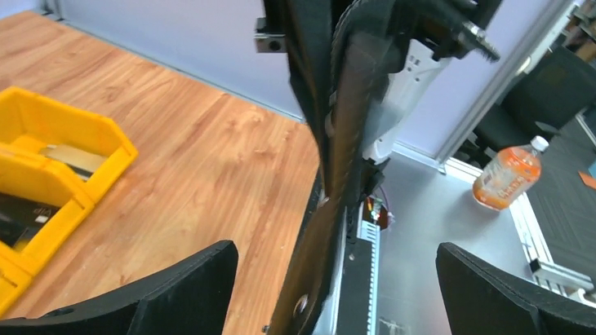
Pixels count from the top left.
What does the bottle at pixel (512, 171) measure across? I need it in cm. 10.7 centimetres
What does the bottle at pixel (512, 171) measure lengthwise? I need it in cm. 20.5 centimetres
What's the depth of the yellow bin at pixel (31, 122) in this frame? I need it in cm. 53.1 centimetres
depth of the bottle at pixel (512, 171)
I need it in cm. 81.6 centimetres
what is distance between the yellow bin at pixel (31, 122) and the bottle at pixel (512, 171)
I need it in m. 0.923 metres
